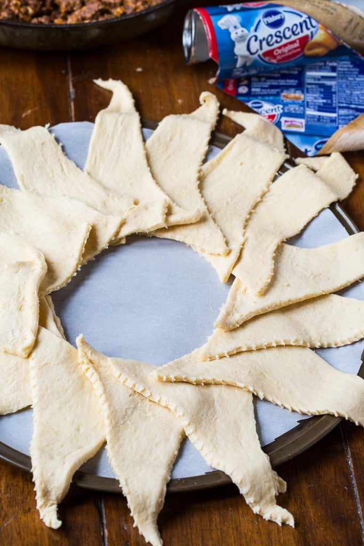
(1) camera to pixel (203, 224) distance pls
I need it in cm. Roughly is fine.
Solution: 78
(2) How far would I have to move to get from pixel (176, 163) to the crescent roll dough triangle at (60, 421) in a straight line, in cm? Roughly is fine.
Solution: 27
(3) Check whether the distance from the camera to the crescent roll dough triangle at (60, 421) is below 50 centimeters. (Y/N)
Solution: N
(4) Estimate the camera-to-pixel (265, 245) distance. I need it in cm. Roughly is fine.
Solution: 77
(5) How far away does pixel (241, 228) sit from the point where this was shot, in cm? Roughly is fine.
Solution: 78
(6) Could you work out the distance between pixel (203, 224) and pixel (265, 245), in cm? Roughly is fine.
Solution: 6
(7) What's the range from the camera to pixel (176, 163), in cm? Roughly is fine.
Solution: 82
